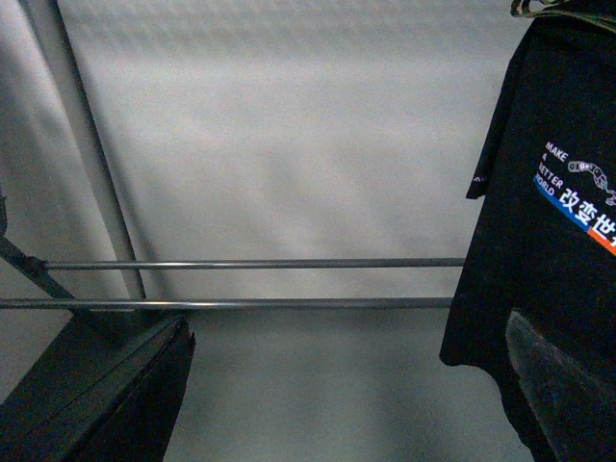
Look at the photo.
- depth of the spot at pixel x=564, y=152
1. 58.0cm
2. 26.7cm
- 1
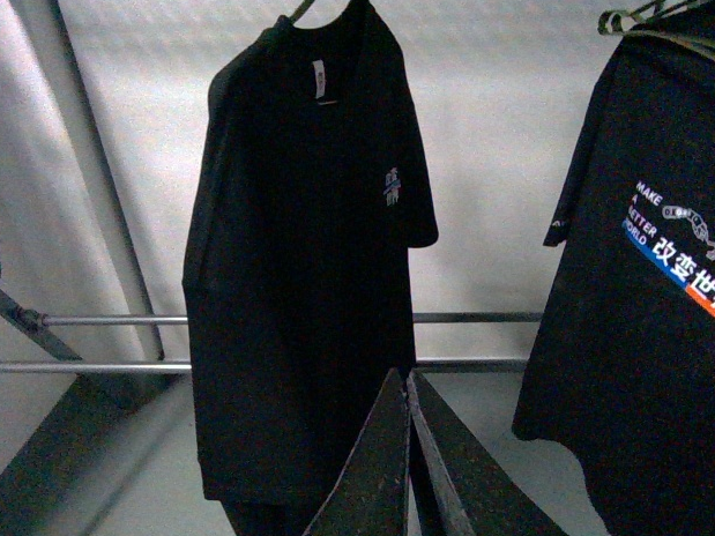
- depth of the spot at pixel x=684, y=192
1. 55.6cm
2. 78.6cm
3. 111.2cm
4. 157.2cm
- 1
